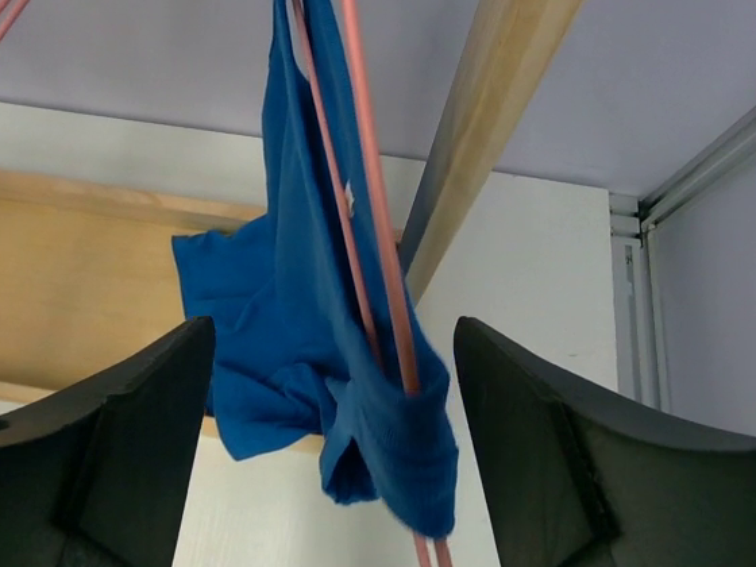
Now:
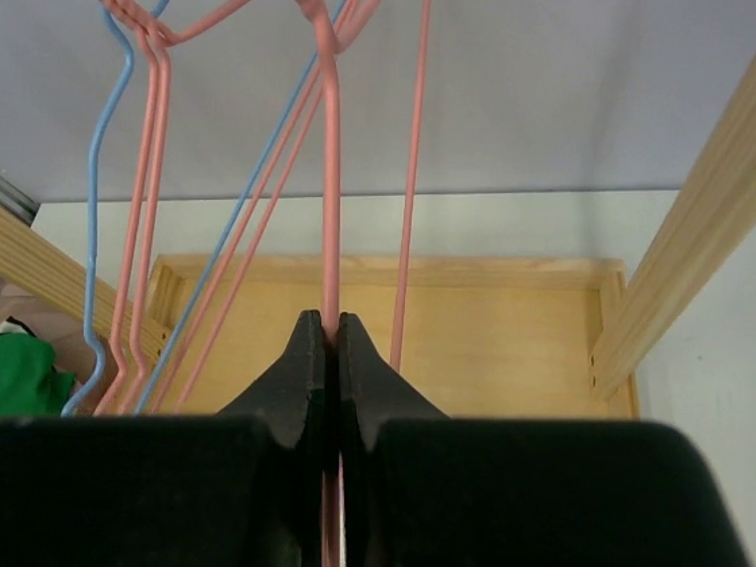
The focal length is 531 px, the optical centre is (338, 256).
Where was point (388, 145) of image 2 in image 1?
[199, 74]
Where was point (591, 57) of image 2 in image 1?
[403, 17]
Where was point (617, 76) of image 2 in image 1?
[428, 42]
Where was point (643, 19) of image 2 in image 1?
out of view
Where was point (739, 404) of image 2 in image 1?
hidden
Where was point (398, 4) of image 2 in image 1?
out of view
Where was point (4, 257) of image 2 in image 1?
out of view
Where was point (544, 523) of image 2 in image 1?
on the gripper
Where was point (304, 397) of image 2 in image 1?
on the gripper
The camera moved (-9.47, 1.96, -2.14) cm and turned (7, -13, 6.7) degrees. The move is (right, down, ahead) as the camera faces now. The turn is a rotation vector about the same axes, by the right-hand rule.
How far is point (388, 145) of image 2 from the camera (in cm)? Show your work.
Match in image 1: (199, 74)
Lens distortion: small
With the camera's turn undone = (199, 74) rotated by (-7, 13, -6.7) degrees = (310, 158)
Disparity in x = 310 - 388 = -78 px
Pixels from centre = 310 - 338 = -28 px
Depth = (focal length · move right - pixels from centre · move ahead) / disparity = (531 · (-9.47) - (-28) · (-2.14)) / (-78) = (-5028.57 - 59.92) / (-78) = -5088.49 / (-78) = 65.2 cm
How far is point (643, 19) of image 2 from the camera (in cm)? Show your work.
Match in image 1: out of view, so can't triangulate
Depth by eye ≈ 44.8 cm
